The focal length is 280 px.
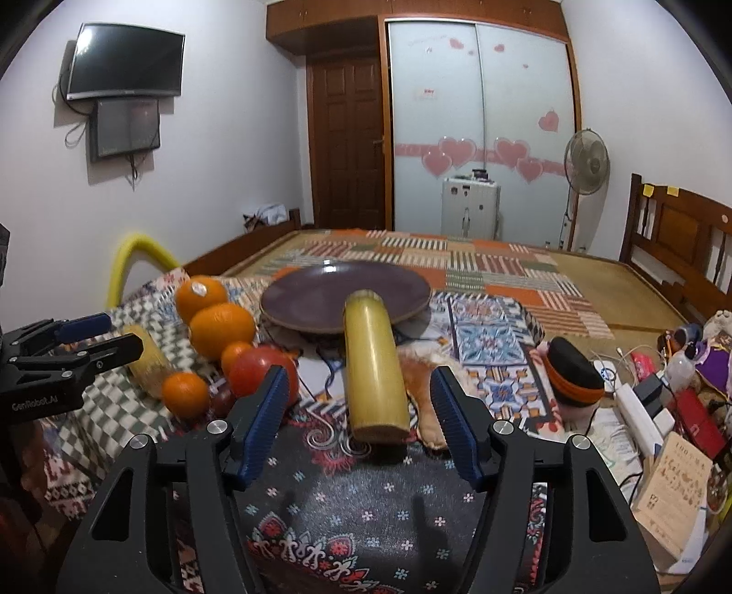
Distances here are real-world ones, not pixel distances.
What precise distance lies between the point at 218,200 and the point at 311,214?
4.674ft

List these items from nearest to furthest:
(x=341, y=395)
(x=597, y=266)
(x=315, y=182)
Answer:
1. (x=341, y=395)
2. (x=597, y=266)
3. (x=315, y=182)

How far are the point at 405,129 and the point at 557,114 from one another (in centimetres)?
124.9

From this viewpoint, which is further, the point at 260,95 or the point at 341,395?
the point at 260,95

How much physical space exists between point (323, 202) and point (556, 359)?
287.1cm

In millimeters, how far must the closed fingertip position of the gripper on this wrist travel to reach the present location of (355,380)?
43

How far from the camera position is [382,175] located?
257.7 cm

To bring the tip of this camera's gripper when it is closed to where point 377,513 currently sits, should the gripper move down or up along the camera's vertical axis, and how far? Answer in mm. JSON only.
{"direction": "down", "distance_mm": 76}

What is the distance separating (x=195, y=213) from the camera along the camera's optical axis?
1466 mm

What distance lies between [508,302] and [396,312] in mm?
161

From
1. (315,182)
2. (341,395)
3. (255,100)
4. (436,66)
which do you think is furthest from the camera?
(315,182)

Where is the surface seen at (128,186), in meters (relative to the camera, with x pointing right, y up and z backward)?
(-1.120, 0.573, -0.953)

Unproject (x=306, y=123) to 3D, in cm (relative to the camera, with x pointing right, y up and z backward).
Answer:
(-53.6, 189.2, -250.3)

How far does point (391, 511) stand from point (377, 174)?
9.293 feet

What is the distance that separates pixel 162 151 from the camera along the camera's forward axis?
3.617 ft

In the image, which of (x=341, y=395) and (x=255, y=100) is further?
(x=255, y=100)

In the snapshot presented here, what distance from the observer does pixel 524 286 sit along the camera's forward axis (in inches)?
31.83

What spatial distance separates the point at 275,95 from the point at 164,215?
1.65 metres

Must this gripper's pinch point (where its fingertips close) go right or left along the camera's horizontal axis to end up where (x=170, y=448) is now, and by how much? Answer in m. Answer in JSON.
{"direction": "left", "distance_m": 0.058}

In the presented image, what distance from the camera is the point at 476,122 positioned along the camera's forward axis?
1643mm

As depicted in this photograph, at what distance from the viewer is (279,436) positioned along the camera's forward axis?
0.555 feet

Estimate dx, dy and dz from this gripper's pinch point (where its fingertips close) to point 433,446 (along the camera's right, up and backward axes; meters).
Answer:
(0.045, -0.051, -0.023)

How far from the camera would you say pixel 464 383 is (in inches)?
7.05

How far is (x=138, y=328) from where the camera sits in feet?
0.75

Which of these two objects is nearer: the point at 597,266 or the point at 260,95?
the point at 597,266

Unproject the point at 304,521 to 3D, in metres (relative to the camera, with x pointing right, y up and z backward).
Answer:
(-0.028, -0.115, -0.115)

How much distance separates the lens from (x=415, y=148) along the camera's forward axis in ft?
6.20
